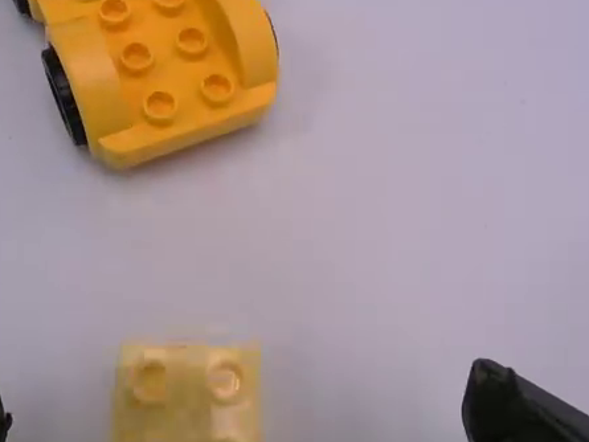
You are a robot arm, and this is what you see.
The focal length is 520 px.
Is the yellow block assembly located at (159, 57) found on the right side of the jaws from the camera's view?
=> no
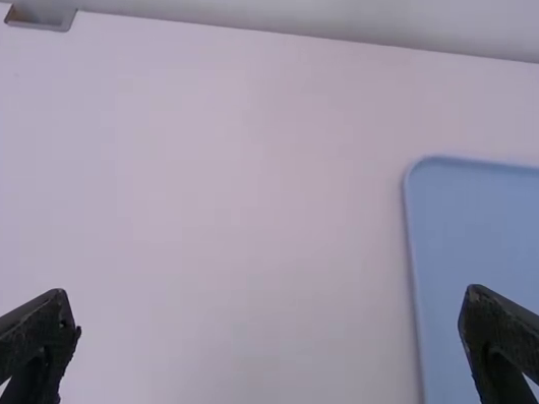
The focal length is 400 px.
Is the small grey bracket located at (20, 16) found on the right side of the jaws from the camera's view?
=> no
